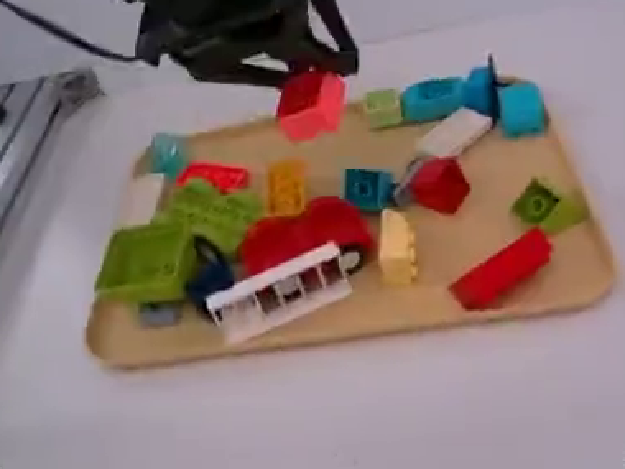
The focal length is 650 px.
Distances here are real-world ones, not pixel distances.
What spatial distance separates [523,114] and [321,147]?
0.18 meters

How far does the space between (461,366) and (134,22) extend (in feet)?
1.73

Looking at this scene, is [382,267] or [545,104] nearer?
[382,267]

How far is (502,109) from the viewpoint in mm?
543

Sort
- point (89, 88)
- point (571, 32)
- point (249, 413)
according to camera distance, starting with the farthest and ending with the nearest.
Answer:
point (89, 88)
point (571, 32)
point (249, 413)

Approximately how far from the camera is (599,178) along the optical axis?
500mm

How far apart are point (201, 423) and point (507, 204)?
0.909 ft

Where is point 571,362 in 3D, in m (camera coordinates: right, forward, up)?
(0.159, 0.392, -0.079)

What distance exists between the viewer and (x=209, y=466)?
395 mm

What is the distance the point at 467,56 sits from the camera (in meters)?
0.66

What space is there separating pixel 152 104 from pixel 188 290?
339 mm

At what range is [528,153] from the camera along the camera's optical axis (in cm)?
53.0

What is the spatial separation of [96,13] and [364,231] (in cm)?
43.3

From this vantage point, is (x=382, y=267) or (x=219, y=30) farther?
(x=382, y=267)

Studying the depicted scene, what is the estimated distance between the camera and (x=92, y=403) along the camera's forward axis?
1.474 ft

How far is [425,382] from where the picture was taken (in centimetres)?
40.4

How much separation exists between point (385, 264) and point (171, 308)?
0.528ft

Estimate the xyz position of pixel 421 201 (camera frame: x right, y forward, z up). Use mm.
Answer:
(86, 509, 25)

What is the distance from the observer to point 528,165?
521 millimetres

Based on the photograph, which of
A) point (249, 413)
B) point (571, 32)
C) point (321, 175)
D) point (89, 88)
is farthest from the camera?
point (89, 88)

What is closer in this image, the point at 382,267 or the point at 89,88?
the point at 382,267

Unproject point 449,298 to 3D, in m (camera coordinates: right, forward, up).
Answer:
(0.094, 0.443, -0.044)

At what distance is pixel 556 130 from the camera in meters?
0.53
